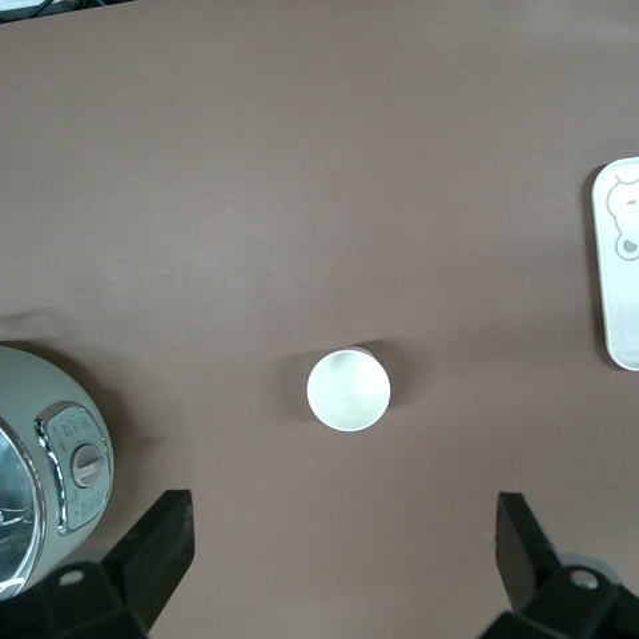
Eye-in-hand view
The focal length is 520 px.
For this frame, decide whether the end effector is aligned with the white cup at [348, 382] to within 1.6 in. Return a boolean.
true
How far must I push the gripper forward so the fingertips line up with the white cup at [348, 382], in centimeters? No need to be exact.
about 31 cm
